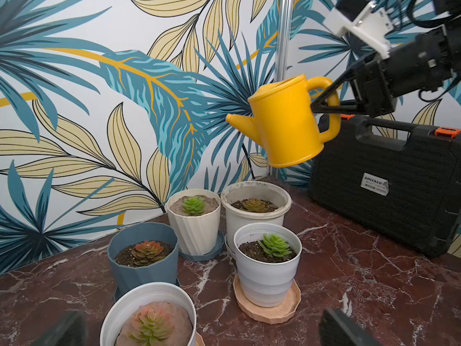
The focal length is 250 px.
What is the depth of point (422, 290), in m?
0.524
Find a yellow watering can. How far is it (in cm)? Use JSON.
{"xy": [281, 126], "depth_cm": 38.4}
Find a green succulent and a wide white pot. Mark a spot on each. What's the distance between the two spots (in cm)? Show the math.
Green succulent: at (274, 246), depth ≈ 48.6 cm
Wide white pot: at (247, 189), depth ≈ 67.4 cm
Difference across the image ≈ 10.0 cm
Depth difference = 67.4 - 48.6 = 18.8 cm
Distance = √(difference across the image² + depth difference²) = √(10.0² + 18.8²) = 21.3 cm
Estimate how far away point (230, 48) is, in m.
0.827
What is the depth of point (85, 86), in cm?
61.0
